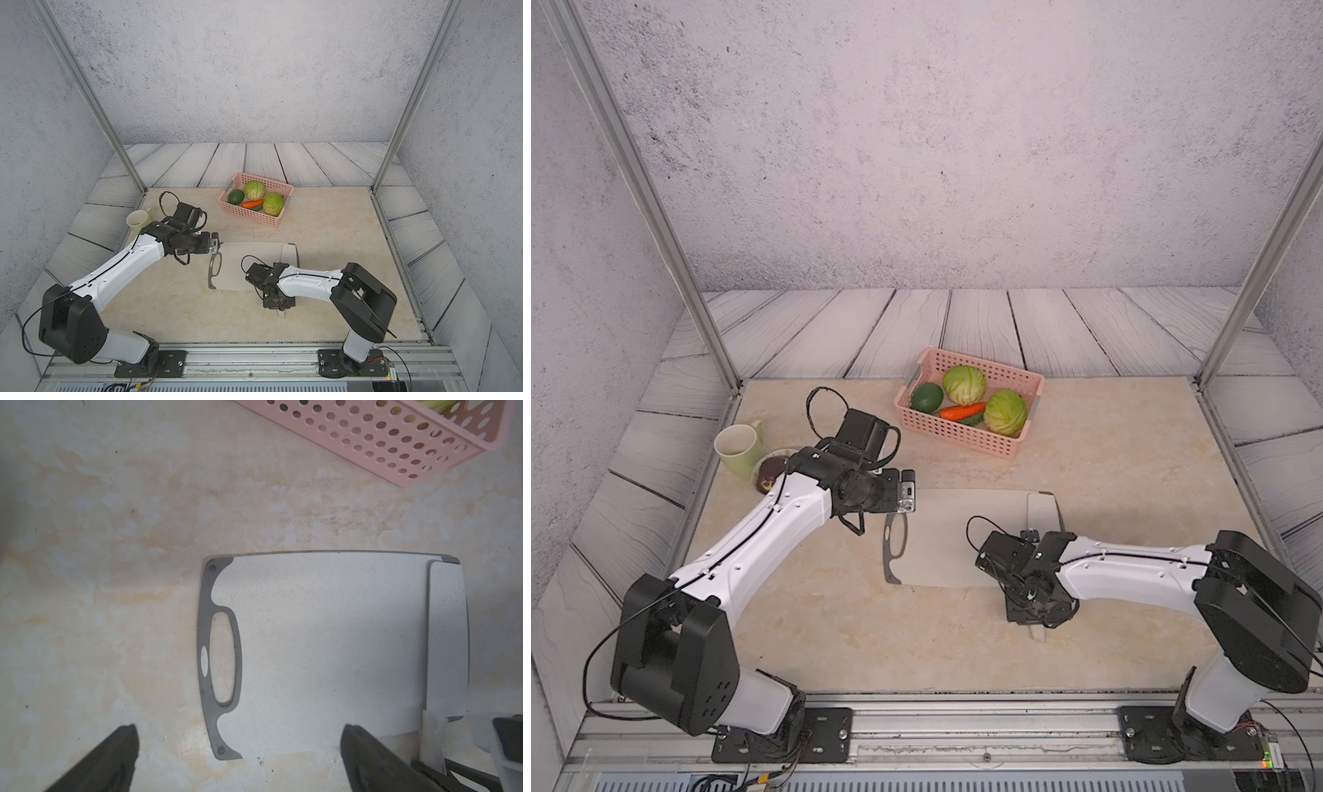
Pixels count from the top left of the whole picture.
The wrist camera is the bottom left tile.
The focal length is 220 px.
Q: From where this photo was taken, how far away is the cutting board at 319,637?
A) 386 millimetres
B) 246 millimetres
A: B)
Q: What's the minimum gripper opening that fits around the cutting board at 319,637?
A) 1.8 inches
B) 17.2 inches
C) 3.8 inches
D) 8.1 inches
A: D)
